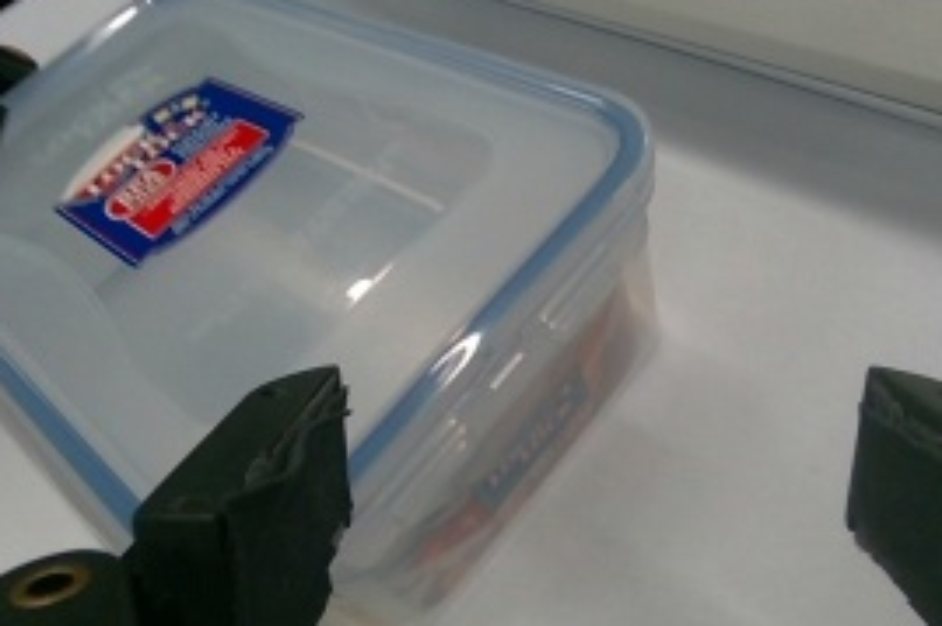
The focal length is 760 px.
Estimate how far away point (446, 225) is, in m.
0.15
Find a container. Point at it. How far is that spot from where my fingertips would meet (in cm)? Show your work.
Where the fingertips would meet: pixel (594, 418), depth ~ 11.2 cm
Container: pixel (285, 253), depth ~ 15.6 cm
Forward = object depth - fingertip depth = 15.6 - 11.2 = 4.4 cm
Right of the fingertips ~ -6.0 cm
Down from the fingertips ~ -3.1 cm
Distance = sqrt(forward**2 + right**2 + down**2) = sqrt(4.4**2 + (-6.0)**2 + (-3.1)**2) = 8.1 cm
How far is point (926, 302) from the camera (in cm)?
19.3
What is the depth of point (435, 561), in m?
0.18
